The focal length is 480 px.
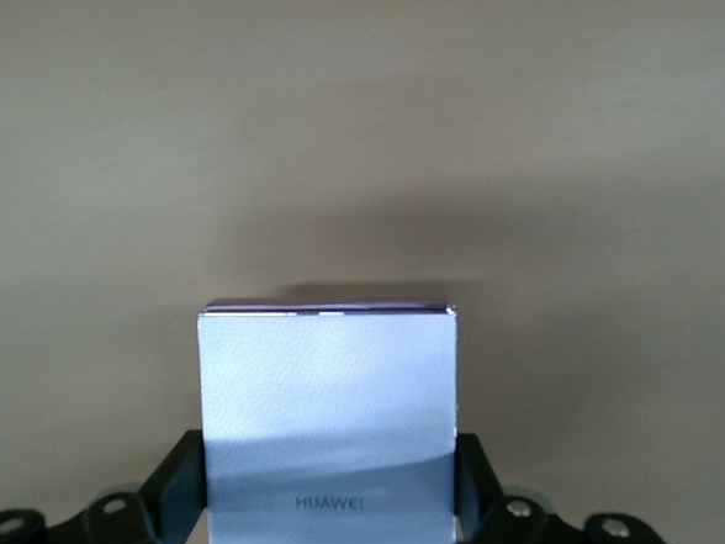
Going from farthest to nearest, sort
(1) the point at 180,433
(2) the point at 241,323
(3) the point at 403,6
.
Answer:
(1) the point at 180,433 → (3) the point at 403,6 → (2) the point at 241,323

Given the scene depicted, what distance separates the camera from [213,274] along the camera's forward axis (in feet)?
0.607

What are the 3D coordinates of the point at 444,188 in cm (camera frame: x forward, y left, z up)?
(18.3, -3.1, 3.2)

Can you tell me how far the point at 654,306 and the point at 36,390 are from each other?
0.828 ft

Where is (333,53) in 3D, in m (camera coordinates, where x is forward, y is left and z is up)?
(0.174, 0.011, 0.080)

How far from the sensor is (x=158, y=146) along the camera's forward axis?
0.177 m

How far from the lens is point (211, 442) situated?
13.9 centimetres

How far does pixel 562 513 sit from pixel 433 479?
0.350 ft

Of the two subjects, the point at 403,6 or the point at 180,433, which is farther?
the point at 180,433

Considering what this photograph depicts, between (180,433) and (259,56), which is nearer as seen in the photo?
(259,56)

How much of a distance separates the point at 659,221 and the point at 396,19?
12.9cm

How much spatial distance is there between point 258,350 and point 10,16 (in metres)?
0.150

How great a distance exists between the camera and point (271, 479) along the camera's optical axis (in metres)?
0.139

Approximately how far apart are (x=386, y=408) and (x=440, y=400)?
0.62 inches

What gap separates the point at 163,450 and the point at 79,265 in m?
0.081

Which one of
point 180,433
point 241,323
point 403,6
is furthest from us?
point 180,433

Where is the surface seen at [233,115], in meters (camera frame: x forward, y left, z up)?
(0.176, 0.047, 0.058)

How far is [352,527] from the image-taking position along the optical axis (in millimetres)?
140

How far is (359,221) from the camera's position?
184mm

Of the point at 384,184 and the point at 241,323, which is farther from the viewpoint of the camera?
the point at 384,184

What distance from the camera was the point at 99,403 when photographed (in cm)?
19.1

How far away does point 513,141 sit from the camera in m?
0.181

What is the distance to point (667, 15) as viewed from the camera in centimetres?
17.6
